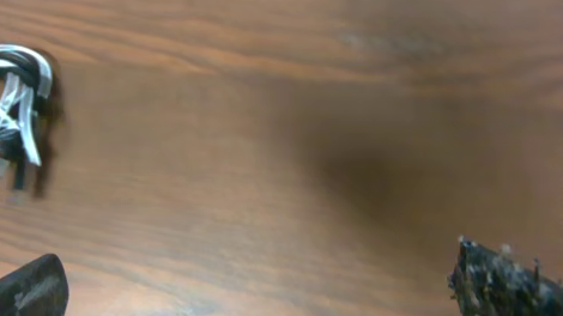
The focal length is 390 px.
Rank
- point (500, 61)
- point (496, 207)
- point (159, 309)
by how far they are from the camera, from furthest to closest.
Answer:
point (500, 61), point (496, 207), point (159, 309)

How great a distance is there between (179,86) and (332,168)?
0.142m

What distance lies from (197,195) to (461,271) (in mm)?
222

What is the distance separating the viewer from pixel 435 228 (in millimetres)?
286

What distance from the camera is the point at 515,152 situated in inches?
11.94

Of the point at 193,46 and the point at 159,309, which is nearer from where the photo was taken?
the point at 159,309

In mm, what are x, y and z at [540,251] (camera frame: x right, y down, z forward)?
(177, 65, 282)

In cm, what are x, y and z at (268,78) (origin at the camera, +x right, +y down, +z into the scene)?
(-1.1, -6.6, 32.0)

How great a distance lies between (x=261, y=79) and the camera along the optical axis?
0.320 m

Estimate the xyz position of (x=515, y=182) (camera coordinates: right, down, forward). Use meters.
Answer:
(0.169, 0.018, 0.296)

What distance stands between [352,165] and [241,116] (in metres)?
0.095

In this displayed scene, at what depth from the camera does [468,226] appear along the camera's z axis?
28.7 centimetres

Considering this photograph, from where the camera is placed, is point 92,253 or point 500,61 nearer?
point 92,253

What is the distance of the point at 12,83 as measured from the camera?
300 mm

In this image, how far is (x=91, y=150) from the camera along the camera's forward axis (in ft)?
0.987

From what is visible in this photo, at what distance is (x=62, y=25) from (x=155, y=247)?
221 mm

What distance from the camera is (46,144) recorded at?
0.991ft

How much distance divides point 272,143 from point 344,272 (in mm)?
108

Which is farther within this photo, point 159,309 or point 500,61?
point 500,61

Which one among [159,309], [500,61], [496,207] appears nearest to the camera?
[159,309]

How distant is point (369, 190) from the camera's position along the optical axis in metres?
0.294

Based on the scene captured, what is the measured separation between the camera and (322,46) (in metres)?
0.330
